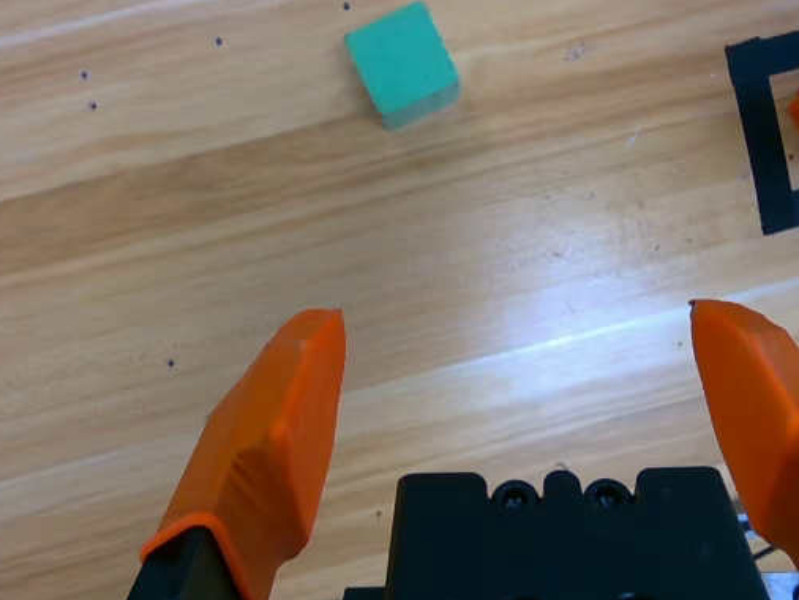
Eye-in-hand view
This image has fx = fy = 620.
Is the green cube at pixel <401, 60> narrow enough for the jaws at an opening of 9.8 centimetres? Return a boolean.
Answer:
True
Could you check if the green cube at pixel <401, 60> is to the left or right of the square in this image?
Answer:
Left.
